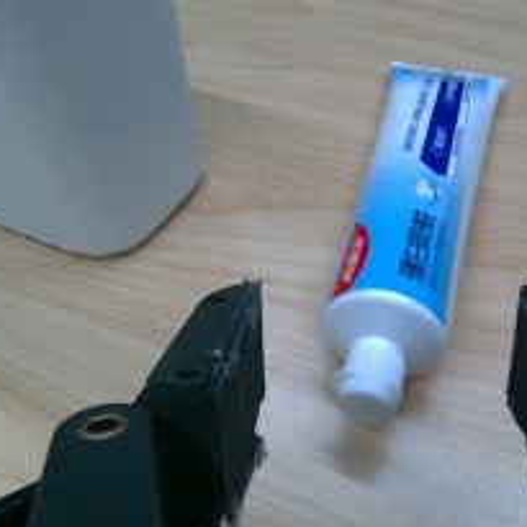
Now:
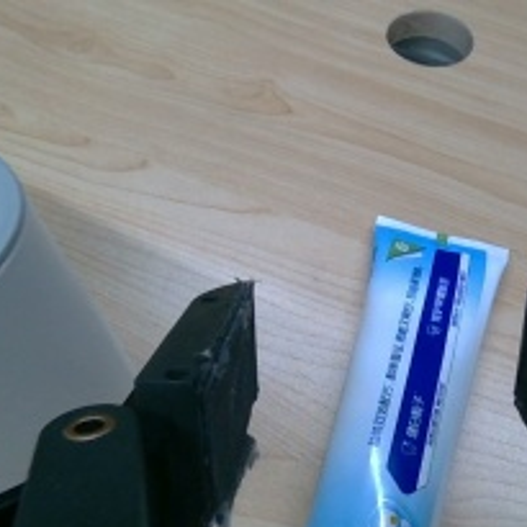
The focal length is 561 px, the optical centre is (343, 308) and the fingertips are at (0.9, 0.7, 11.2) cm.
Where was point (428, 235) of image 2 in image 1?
[434, 71]
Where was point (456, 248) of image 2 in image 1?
[459, 78]
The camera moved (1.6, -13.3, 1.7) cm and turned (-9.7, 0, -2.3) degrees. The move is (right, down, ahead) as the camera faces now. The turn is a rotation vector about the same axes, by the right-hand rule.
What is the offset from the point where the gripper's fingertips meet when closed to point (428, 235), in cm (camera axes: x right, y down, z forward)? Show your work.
Match in image 1: (434, 71)
Lens distortion: small
With the camera's turn undone = (434, 71) rotated by (9.7, 0, 2.3) degrees = (455, -46)
Disparity in y = -46 - 235 = -281 px
Pixels from centre = -46 - 308 = -354 px
Depth = (focal length * move down - pixels from centre * move ahead) / disparity = (561 * (-13.3) - (-354) * 1.7) / (-281) = (-7461.3 - (-601.8)) / (-281) = -6859.5 / (-281) = 24.4 cm
Right of the camera = (x - centre x) * depth / focal length = (428 - 343) * 24.4 / 561 = 3.7 cm
Down from the camera = (y - centre y) * depth / focal length = (235 - 308) * 24.4 / 561 = -3.2 cm
From the fingertips = (right, down, depth) - fingertips = (3.7, -3.2, 24.4) - (0.9, 0.7, 11.2) = (2.8, -3.9, 13.2) cm
If I closed now, would that point be between the fingertips? no
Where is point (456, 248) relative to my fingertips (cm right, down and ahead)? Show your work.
Match in image 1: (459, 78)
Lens distortion: small
With the camera's turn undone = (459, 78) rotated by (9.7, 0, 2.3) degrees = (481, -37)
Disparity in y = -37 - 248 = -285 px
Pixels from centre = -37 - 308 = -345 px
Depth = (focal length * move down - pixels from centre * move ahead) / disparity = (561 * (-13.3) - (-345) * 1.7) / (-285) = (-7461.3 - (-586.5)) / (-285) = -6874.8 / (-285) = 24.1 cm
Right of the camera = (x - centre x) * depth / focal length = (456 - 343) * 24.1 / 561 = 4.9 cm
Down from the camera = (y - centre y) * depth / focal length = (248 - 308) * 24.1 / 561 = -2.6 cm
From the fingertips = (right, down, depth) - fingertips = (4.9, -2.6, 24.1) - (0.9, 0.7, 11.2) = (4.0, -3.3, 12.9) cm
If I closed now, would that point be between the fingertips? no
